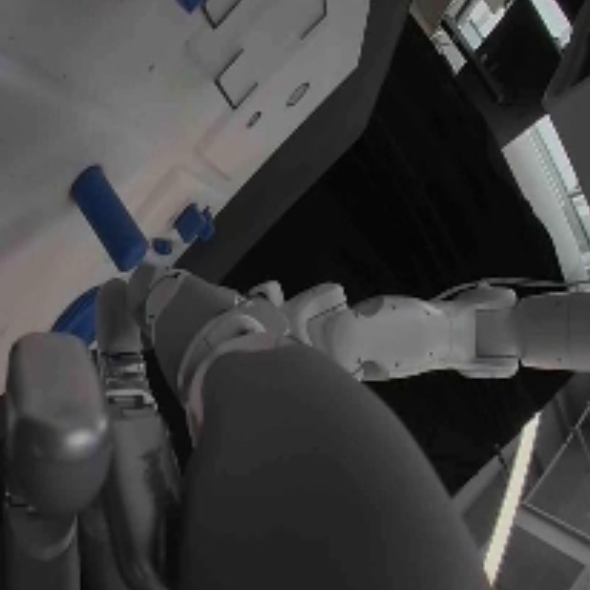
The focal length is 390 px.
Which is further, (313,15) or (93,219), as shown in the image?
(313,15)

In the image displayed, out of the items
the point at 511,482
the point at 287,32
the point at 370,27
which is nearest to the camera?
the point at 287,32

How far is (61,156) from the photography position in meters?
0.121

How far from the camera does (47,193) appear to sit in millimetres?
127

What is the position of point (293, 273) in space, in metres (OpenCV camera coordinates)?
(-0.004, -0.061, 1.359)

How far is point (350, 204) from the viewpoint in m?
1.376

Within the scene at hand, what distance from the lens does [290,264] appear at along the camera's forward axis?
4.459ft

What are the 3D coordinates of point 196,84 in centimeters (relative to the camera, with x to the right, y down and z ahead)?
(-4.7, -8.9, 18.8)

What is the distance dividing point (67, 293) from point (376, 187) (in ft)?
4.175

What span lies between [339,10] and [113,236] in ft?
0.632

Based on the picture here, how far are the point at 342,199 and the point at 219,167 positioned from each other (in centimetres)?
112.7

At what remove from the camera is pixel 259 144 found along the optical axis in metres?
0.322

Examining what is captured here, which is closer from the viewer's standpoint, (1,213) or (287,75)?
(1,213)

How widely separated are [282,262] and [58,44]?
1.249 metres

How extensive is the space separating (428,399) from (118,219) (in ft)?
5.174

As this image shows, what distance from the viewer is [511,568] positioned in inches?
87.61

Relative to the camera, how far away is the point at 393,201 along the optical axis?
1.387 meters

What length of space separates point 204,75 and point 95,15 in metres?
0.086

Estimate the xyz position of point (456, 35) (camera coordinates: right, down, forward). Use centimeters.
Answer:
(64.6, -80.4, 136.6)

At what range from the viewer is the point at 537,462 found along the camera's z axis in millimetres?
2500

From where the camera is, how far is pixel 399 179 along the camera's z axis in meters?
1.389

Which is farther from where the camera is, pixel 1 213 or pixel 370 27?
pixel 370 27

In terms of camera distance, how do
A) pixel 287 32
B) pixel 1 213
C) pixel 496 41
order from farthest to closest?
pixel 496 41
pixel 287 32
pixel 1 213
